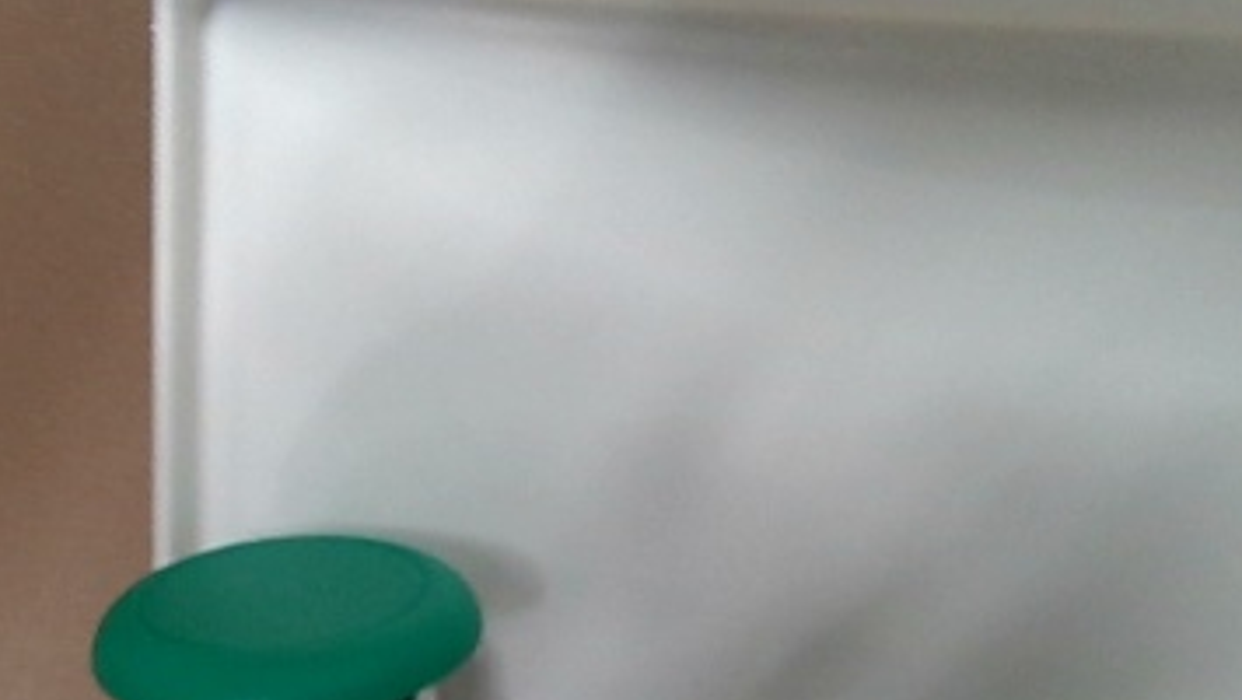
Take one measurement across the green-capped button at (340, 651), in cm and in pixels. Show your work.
Real size ~ 3.8 cm
Edge pixels: (96, 651), (474, 651)
Size in pixels = 474 - 96 = 378 px
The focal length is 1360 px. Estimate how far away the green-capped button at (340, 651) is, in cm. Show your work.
Distance = focal length * real size / size in pixels = 1360 * 3.8 / 378 = 13.7 cm
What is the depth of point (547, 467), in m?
0.158
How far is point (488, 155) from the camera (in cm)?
14.6
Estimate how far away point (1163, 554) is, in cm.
14.8
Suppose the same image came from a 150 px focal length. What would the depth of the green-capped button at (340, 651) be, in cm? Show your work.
Distance = focal length * real size / size in pixels = 150 * 3.8 / 378 = 1.5 cm
